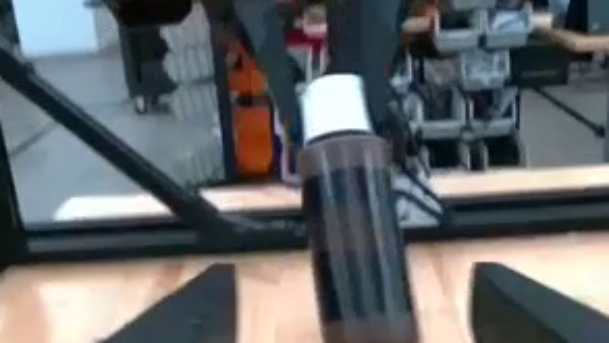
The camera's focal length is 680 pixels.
Point (204,321) sits 8.1 cm from the camera.
The real-world distance between point (204,321) and point (524,248) is approximately 59.4 cm.
The camera's distance to point (474,194) comes out to 72.2 cm.
